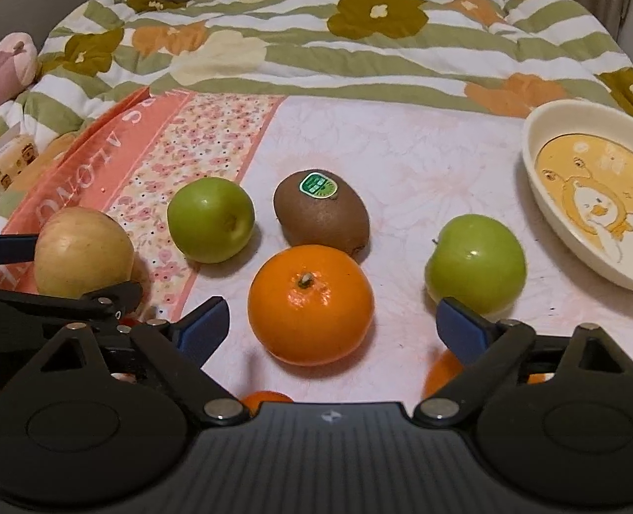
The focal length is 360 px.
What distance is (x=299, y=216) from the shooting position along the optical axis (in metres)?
0.210

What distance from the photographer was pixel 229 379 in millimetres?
191

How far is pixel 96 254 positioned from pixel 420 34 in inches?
31.09

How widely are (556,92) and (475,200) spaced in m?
0.576

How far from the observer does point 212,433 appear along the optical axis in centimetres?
5.4

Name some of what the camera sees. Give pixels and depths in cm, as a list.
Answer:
- orange (310,303): 16.3 cm

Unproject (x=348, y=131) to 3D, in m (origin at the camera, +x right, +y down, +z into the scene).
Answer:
(0.026, -0.105, 0.296)

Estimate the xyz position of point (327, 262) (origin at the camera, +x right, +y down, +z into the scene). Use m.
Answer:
(0.005, 0.002, 0.172)

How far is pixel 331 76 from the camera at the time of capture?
0.678 metres

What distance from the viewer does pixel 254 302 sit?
17.5 cm

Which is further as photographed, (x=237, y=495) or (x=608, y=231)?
(x=608, y=231)

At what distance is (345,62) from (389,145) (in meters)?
0.510

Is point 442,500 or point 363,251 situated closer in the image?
point 442,500

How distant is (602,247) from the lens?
199 mm

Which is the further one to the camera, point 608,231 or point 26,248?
point 608,231

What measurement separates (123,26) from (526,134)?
3.709 ft

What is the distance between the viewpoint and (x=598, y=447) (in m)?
0.039

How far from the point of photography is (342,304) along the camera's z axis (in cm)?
16.5
